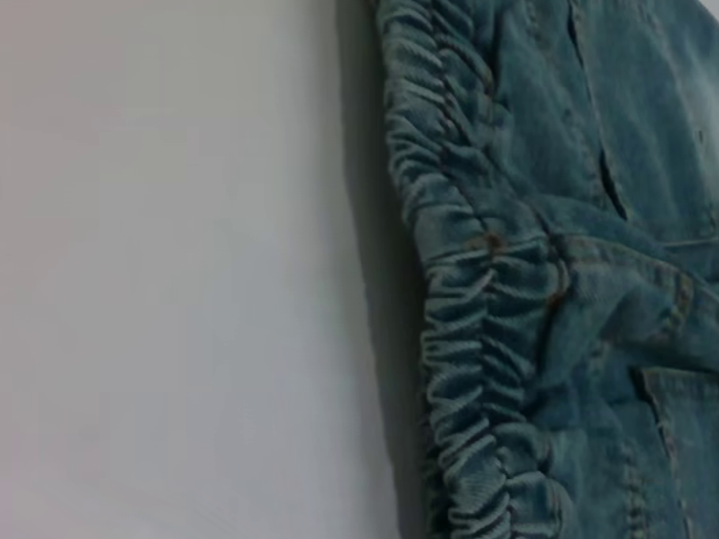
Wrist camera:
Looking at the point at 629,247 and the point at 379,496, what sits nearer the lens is the point at 379,496.
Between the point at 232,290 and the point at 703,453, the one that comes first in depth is the point at 232,290.
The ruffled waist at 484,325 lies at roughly 0.215 meters from the camera.
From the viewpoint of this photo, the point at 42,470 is 0.156 meters away.
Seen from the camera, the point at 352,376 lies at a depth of 0.224 meters.
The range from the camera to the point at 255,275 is 0.208 meters.
